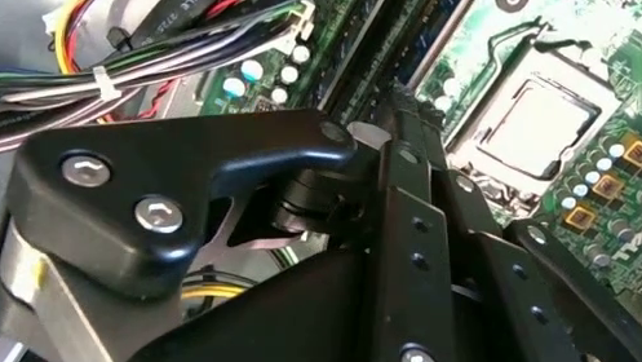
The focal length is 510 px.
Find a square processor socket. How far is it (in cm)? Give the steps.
Position in the image: (547, 107)
Opposite edges: (488, 175), (580, 67)
Size in pixels = sqrt((580 - 488)**2 + (175 - 67)**2) = 142 px
Actual size ~ 5.4 cm
Distance from the camera = focal length * actual size / size in pixels = 510 * 5.4 / 142 = 19.4 cm
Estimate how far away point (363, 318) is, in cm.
7.1
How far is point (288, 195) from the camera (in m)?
0.11
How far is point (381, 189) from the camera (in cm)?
10.1
